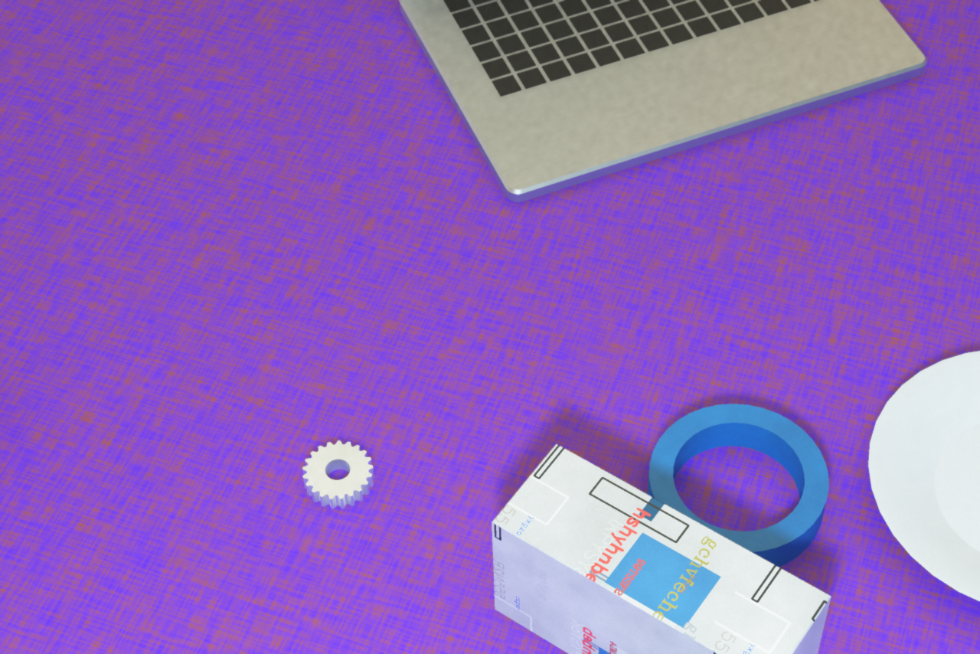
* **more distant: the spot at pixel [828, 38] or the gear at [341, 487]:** spot at pixel [828, 38]
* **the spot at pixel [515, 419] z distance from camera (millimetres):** 1136
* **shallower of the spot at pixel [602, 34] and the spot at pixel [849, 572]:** spot at pixel [849, 572]
